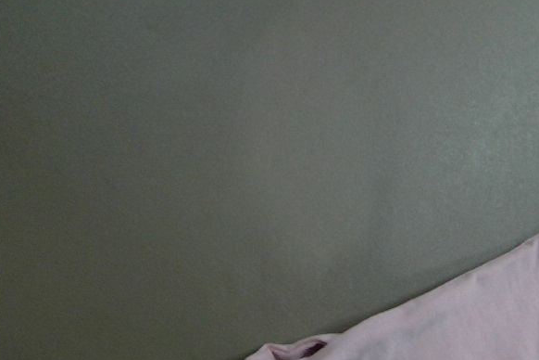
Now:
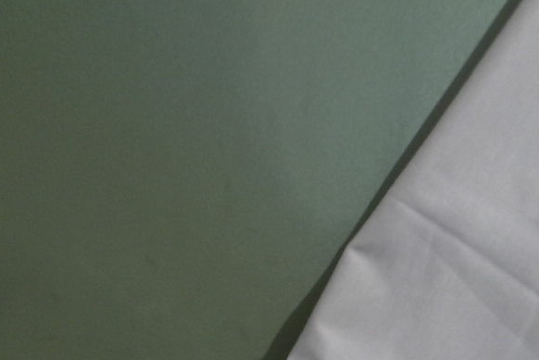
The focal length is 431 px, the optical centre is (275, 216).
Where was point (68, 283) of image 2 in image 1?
out of view
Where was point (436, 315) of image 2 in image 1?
out of view
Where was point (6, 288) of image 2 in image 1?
out of view
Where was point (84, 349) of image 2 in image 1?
out of view
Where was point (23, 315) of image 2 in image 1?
out of view
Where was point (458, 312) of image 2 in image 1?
out of view
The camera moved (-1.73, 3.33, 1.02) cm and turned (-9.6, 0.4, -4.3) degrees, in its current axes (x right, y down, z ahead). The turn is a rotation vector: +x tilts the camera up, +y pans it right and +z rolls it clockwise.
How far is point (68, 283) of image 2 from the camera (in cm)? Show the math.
In image 1: out of view, so can't triangulate
Depth ≈ 15.3 cm
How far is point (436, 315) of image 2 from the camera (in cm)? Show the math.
In image 1: out of view, so can't triangulate
Depth ≈ 16.5 cm
